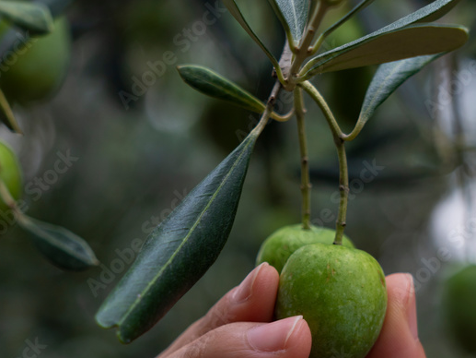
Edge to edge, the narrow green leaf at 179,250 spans 1.3 cm.
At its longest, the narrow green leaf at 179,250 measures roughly 4.9 cm.
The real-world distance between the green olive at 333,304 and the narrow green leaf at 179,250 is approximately 3.5 cm.
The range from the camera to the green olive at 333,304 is 17.0 cm.
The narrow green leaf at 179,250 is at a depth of 16.2 cm.
